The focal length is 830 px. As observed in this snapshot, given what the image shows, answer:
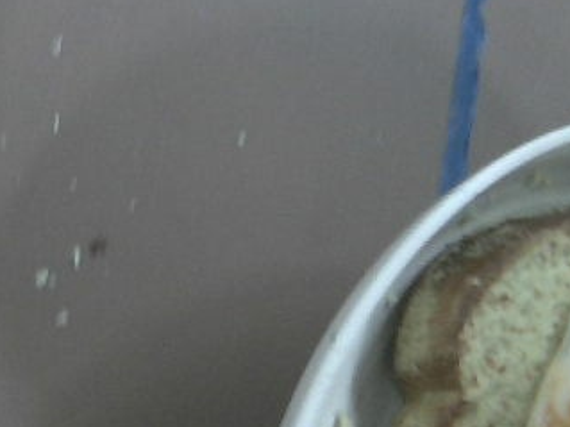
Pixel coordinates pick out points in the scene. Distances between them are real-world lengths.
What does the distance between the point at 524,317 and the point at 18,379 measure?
0.114 m

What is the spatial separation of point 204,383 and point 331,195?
0.202ft

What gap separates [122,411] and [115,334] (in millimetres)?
20

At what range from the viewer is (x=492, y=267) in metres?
0.173

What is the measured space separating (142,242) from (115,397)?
39 mm

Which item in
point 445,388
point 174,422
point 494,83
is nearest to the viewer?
point 445,388

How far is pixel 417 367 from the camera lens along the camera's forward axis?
17.3 cm

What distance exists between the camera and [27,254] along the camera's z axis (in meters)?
0.195

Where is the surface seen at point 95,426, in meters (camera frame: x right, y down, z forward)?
(-0.047, 0.053, 0.204)

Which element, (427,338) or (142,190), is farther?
(142,190)

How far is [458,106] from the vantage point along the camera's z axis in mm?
252

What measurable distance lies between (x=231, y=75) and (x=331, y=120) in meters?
0.032

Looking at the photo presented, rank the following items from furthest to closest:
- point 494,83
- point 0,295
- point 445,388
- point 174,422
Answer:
point 494,83 → point 174,422 → point 0,295 → point 445,388

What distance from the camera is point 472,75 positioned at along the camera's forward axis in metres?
0.254

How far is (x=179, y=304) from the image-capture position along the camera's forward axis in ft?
0.698

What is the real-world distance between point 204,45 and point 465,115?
8.5 cm

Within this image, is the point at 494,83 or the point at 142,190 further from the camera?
the point at 494,83

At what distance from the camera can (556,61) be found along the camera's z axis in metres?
0.269

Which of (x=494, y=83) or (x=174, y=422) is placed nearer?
(x=174, y=422)

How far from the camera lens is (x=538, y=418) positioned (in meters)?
0.171

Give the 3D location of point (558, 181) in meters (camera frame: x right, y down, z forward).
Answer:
(0.062, -0.007, 0.197)

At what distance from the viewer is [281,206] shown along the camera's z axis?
8.89 inches

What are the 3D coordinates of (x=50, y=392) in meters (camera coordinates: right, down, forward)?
(-0.057, 0.043, 0.198)
